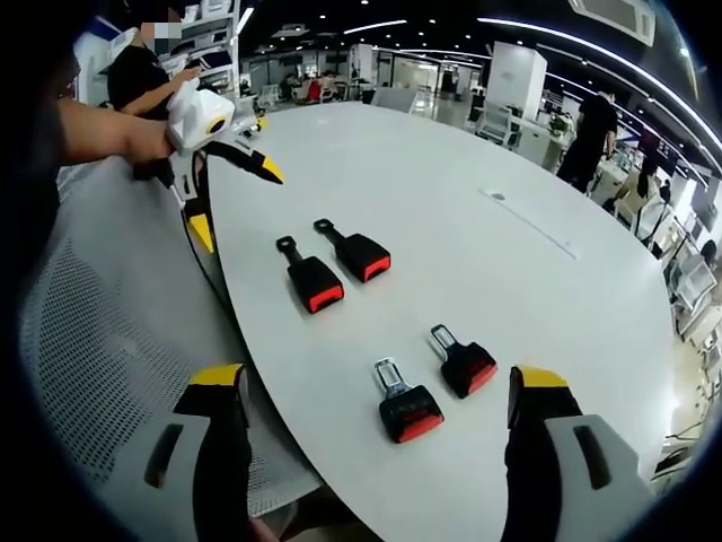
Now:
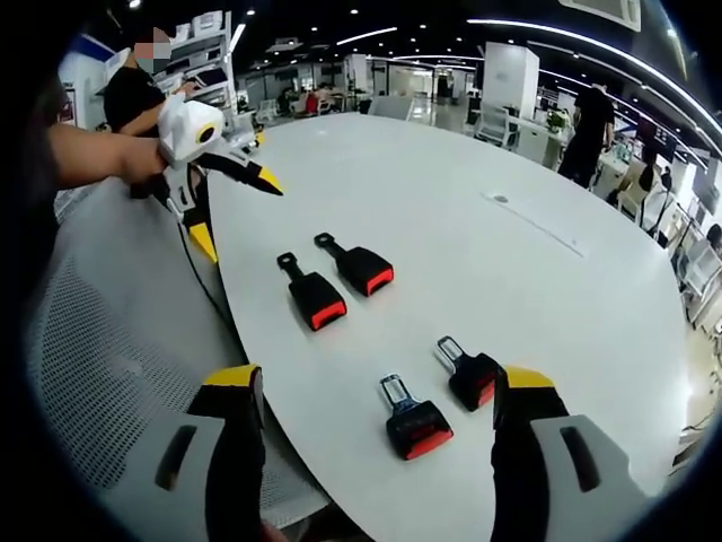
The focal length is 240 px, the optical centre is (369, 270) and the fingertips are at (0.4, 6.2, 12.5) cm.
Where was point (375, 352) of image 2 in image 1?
[370, 337]
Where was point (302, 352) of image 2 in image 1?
[299, 334]
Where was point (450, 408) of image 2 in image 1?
[441, 394]
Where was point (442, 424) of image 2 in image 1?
[434, 409]
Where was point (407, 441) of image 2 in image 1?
[399, 423]
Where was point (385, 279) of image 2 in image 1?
[382, 266]
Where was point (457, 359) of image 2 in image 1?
[449, 347]
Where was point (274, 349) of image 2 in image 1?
[272, 331]
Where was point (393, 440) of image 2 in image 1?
[385, 423]
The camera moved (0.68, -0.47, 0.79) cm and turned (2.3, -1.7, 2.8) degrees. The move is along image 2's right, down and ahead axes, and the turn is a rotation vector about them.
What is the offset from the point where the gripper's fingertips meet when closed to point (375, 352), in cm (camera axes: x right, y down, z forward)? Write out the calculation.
Same point in image 1: (370, 337)
Lens distortion: small
Without the rotation = (370, 337) rotated by (-2.3, 1.7, -2.8) degrees = (381, 347)
Shift in x = 381 − 375 = 6 px, too small to triangulate
Depth by eye ≈ 25.6 cm
Right of the camera ≈ 0.6 cm
Down from the camera ≈ 9.2 cm
Offset = (right, down, depth) − fingertips = (0.6, 9.2, 25.6) − (0.4, 6.2, 12.5) = (0.2, 3.0, 13.1) cm
Between the fingers? no
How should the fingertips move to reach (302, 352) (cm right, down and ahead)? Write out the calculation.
Same point in image 1: (299, 334)
Lens distortion: small
Without the rotation = (299, 334) rotated by (-2.3, 1.7, -2.8) degrees = (309, 347)
Shift in x = 309 − 302 = 7 px, too small to triangulate
Depth by eye ≈ 25.4 cm
Right of the camera ≈ -7.6 cm
Down from the camera ≈ 9.4 cm
Offset = (right, down, depth) − fingertips = (-7.6, 9.4, 25.4) − (0.4, 6.2, 12.5) = (-8.0, 3.2, 12.9) cm
Between the fingers? no
